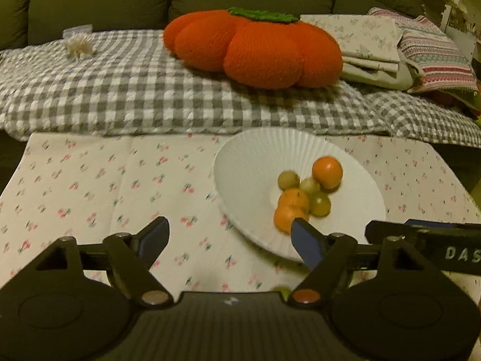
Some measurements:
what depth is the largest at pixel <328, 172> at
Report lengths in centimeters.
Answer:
about 29.4 centimetres
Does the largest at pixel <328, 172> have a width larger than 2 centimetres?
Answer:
yep
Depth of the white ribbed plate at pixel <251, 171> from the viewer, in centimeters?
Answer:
about 31.1 centimetres
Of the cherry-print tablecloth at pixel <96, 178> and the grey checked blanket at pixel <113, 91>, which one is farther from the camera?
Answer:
the grey checked blanket
